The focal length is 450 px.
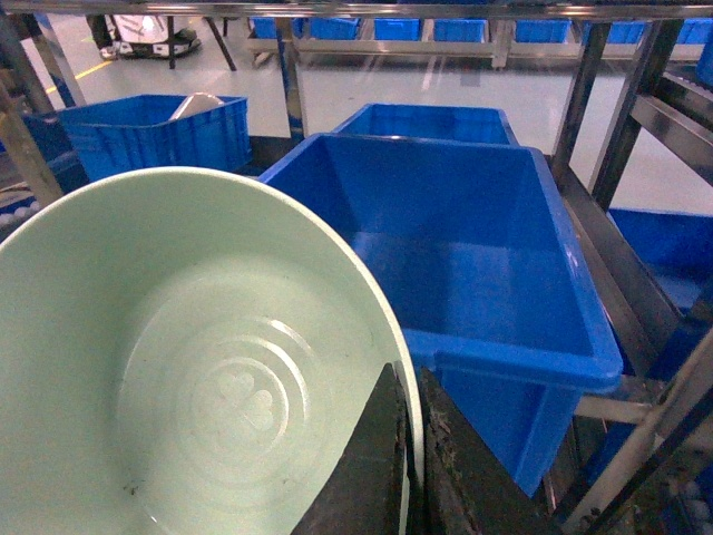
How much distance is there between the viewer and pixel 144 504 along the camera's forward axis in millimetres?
127

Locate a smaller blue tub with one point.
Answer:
[157,127]

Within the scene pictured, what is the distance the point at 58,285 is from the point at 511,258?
65.8cm

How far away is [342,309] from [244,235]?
3.2cm

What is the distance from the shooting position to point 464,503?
0.063 metres

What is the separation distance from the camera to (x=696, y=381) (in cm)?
44.9

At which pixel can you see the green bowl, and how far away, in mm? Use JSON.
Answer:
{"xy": [168, 369], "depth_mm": 133}

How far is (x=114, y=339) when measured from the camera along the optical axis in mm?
130

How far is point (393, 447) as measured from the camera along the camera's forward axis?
0.237 feet

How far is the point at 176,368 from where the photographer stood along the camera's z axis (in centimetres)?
13.3

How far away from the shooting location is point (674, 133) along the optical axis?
78.1 cm

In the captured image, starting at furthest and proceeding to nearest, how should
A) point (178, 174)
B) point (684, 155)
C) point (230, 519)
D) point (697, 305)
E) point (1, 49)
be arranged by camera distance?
point (684, 155) → point (697, 305) → point (1, 49) → point (230, 519) → point (178, 174)

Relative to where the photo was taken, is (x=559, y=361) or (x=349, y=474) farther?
(x=559, y=361)

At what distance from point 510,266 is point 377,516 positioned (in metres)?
0.672

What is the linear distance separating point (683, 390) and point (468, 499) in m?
0.519

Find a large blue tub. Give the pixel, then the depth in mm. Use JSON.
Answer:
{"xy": [468, 269], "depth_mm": 699}

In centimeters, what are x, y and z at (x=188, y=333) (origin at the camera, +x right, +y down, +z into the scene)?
(-5.3, 1.7, 13.3)

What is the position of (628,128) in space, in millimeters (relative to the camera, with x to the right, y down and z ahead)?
(578, -324, 978)

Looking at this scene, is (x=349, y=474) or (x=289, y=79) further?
(x=289, y=79)

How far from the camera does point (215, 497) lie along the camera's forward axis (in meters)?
0.126
